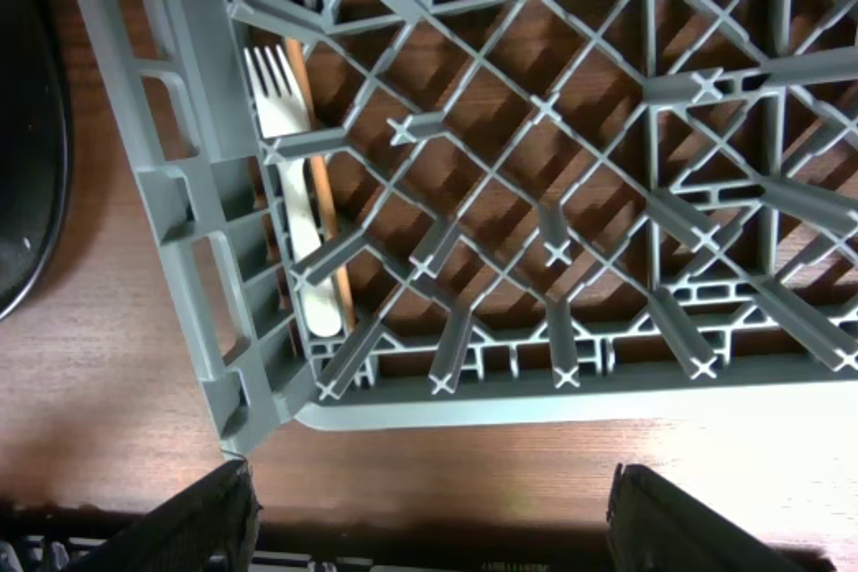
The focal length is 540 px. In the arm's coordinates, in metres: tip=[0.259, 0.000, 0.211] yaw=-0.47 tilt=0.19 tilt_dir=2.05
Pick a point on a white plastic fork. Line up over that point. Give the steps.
White plastic fork: pixel (283, 117)
Going straight down, the gripper lands at: (496, 232)
Offset right in the image ~ -0.114 m
Offset up in the image ~ 0.063 m
Image right, in the arm's axes = (cos(yaw), sin(yaw)) = (cos(-0.47), sin(-0.47)) = (0.892, -0.453)
Image up, in the arm's axes = (-sin(yaw), cos(yaw)) = (0.453, 0.892)
Move = offset right * image right + offset up * image up = -0.114 * (0.892, -0.453) + 0.063 * (0.453, 0.892) = (-0.073, 0.108) m
New position = tip + move = (0.259, 0.000) + (-0.073, 0.108) = (0.186, 0.108) m
Length of the move = sqrt((-0.073)**2 + 0.108**2) = 0.130 m
Lined up before moving (within 0.02 m)? 0.130 >= 0.02, so no
